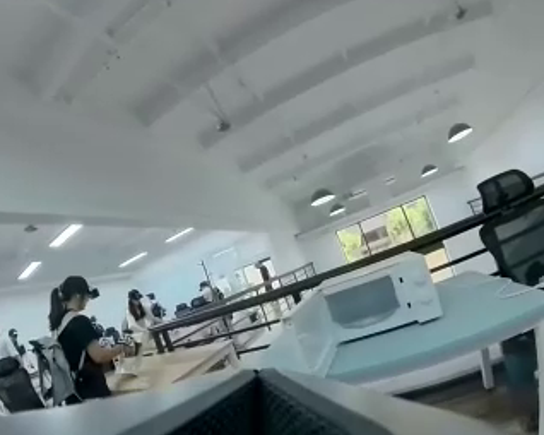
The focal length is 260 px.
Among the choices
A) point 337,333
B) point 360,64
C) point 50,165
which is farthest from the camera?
point 360,64

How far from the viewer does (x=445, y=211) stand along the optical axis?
18.852ft

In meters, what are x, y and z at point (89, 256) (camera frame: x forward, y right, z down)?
(4.802, -3.923, 0.764)

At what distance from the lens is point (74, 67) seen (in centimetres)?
185.7

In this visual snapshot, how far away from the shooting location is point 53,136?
6.898 ft

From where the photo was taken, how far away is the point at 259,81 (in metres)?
3.74

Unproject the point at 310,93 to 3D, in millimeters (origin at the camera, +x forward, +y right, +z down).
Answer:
(4378, 683, -2191)

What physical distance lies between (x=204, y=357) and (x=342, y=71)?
4.30m

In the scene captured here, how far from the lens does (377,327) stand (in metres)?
0.93

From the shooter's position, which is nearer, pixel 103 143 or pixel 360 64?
pixel 103 143

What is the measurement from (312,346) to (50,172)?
104.96 inches

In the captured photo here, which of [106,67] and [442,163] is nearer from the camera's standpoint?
[106,67]

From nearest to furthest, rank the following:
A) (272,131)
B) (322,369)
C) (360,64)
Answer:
1. (322,369)
2. (360,64)
3. (272,131)

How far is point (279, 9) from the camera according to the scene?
2.53 meters

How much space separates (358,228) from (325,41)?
4.16 metres

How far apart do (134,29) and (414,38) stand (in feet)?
12.97

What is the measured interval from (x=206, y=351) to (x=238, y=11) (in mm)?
3257

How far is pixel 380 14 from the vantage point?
305.6 centimetres

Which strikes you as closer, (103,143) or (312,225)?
(103,143)

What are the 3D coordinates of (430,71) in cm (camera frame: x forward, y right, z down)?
(458.2, 323.4, -304.8)

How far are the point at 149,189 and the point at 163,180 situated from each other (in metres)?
0.36

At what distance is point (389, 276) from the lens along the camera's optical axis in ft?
3.22

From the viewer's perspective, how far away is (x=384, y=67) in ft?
13.74
